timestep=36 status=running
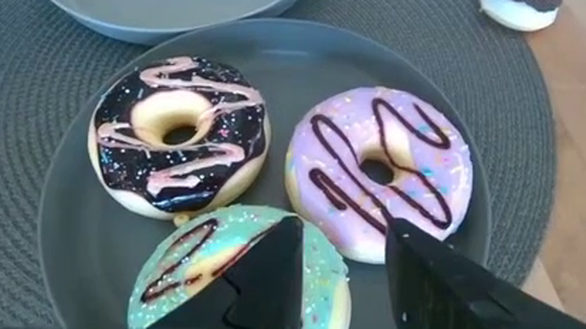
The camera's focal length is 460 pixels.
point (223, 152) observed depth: 19.8 cm.
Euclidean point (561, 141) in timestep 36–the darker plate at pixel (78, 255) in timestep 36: 24.6 cm.
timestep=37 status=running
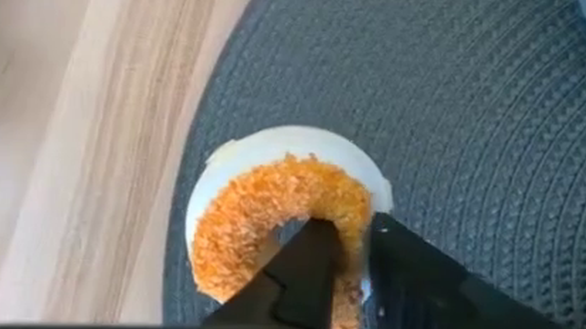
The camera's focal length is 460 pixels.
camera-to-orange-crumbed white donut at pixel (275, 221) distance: 9.8 cm.
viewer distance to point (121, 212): 15.4 cm.
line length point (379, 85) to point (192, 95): 6.2 cm.
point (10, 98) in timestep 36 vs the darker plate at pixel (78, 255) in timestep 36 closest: The darker plate at pixel (78, 255) in timestep 36.
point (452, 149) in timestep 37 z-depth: 13.9 cm.
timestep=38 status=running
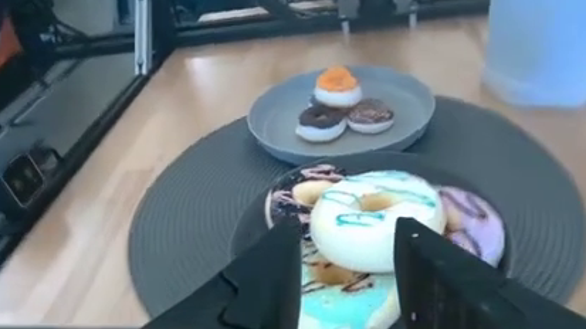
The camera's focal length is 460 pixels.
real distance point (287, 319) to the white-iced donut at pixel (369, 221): 18.5 cm.
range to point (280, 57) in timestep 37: 15.1 cm.
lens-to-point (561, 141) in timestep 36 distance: 24.3 cm.
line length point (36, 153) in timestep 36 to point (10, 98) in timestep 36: 4.2 cm.
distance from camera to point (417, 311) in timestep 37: 7.1 cm.
